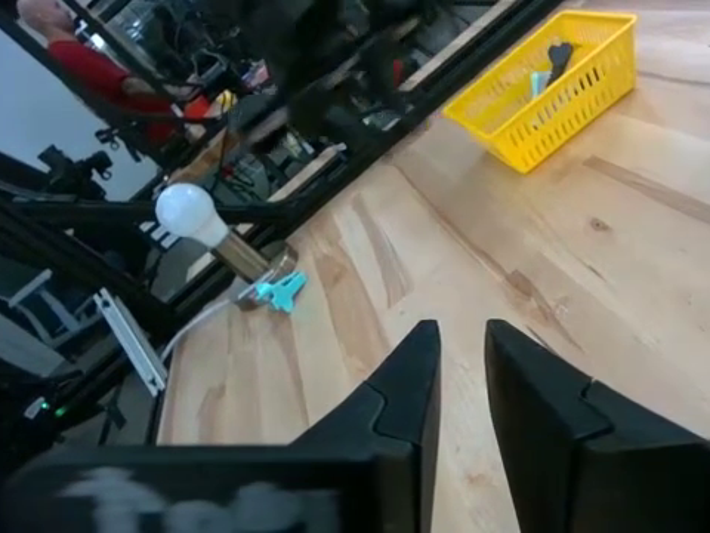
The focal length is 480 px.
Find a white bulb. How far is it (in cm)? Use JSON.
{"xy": [187, 215], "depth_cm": 51.2}
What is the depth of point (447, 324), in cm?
35.6
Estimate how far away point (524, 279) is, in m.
0.34
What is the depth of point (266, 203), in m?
0.64
